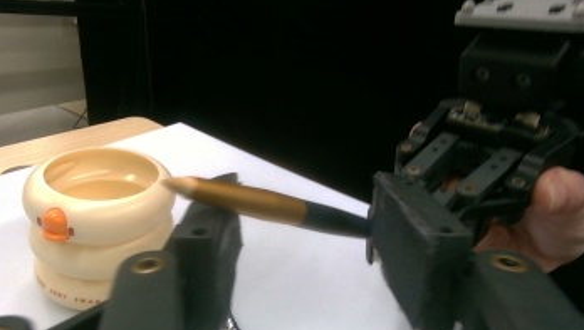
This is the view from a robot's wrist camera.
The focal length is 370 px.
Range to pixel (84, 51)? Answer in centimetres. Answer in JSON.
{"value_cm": 125.6}

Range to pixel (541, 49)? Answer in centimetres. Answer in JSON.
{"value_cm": 17.7}

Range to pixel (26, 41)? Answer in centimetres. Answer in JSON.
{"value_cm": 137.3}

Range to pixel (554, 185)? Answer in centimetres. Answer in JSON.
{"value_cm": 16.7}

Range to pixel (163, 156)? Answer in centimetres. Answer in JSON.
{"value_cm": 50.2}

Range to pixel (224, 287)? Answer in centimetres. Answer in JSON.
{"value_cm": 7.8}

